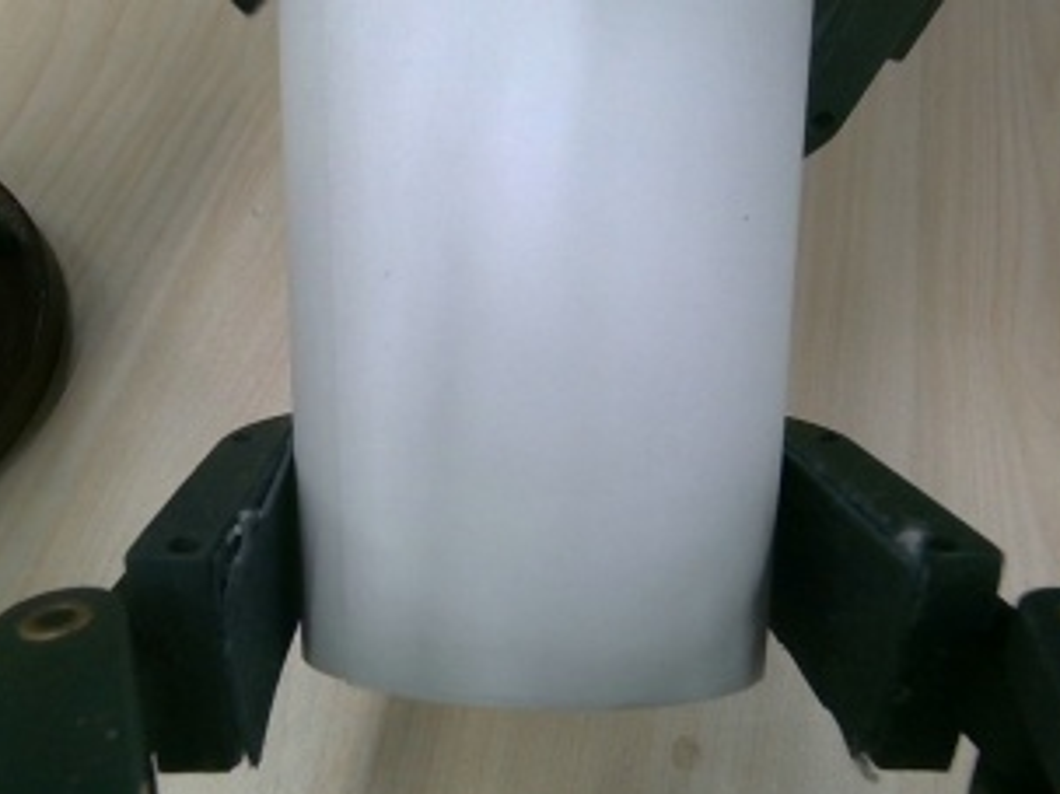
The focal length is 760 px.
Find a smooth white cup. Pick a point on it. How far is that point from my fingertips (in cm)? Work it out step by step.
Where the fingertips would meet: pixel (519, 470), depth ≈ 11.4 cm
Smooth white cup: pixel (536, 334), depth ≈ 6.6 cm
Ahead = object depth - fingertip depth = 6.6 - 11.4 = -4.8 cm
Right of the fingertips ≈ -0.2 cm
Down from the fingertips ≈ -1.5 cm
Total distance = sqrt(ahead^2 + right^2 + down^2) = sqrt((-4.8)^2 + (-0.2)^2 + (-1.5)^2) = 5.0 cm
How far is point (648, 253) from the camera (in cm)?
6.5
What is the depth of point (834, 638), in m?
0.08
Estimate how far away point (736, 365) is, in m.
0.07
